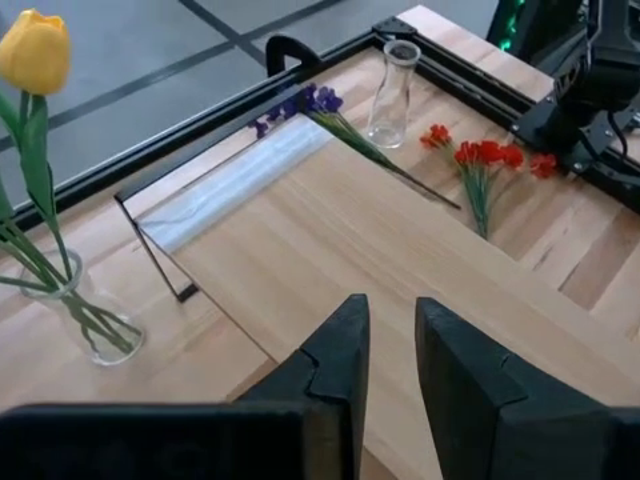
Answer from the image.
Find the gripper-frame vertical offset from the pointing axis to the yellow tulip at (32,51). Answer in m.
Shift 0.075 m up.
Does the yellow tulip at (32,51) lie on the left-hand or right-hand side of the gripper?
Left, no doubt.
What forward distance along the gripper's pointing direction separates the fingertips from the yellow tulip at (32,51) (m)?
Still 0.160 m.
